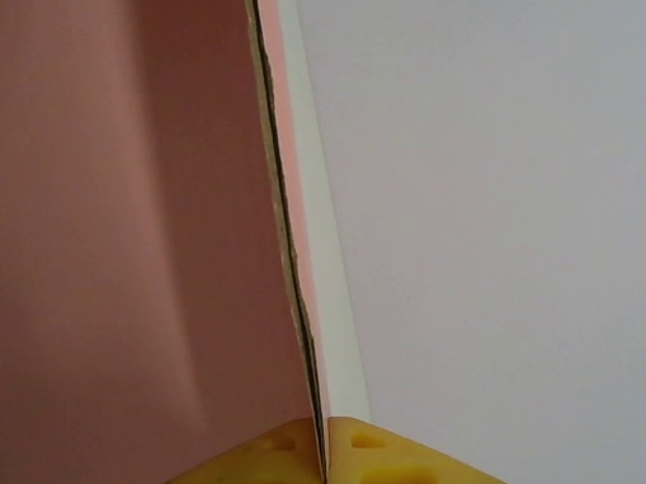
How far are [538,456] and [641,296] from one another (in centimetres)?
16.6

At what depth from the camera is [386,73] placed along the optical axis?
0.430m

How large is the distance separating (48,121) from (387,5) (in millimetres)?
368

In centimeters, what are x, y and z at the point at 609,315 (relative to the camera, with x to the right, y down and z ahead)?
(23.3, 6.0, 40.2)

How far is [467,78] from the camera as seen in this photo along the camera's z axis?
0.411 m

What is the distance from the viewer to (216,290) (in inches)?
4.66

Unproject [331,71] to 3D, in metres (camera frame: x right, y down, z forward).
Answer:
(0.008, -0.151, 0.443)

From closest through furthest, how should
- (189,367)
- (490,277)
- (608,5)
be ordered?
1. (189,367)
2. (608,5)
3. (490,277)

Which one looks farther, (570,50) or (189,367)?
(570,50)

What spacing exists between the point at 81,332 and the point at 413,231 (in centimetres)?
36.3

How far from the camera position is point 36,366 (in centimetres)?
11.8

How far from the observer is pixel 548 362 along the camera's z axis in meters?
0.425

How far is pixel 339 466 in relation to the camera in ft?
0.233

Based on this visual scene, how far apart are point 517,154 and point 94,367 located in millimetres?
375

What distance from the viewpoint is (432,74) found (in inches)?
16.48

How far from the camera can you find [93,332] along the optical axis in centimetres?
11.7

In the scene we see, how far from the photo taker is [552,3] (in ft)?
1.247

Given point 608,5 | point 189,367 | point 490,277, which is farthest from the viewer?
point 490,277

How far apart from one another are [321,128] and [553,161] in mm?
198

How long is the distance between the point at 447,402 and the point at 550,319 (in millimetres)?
122

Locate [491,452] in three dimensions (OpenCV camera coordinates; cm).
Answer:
(15.6, 19.5, 45.2)

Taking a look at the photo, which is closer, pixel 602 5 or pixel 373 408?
pixel 602 5
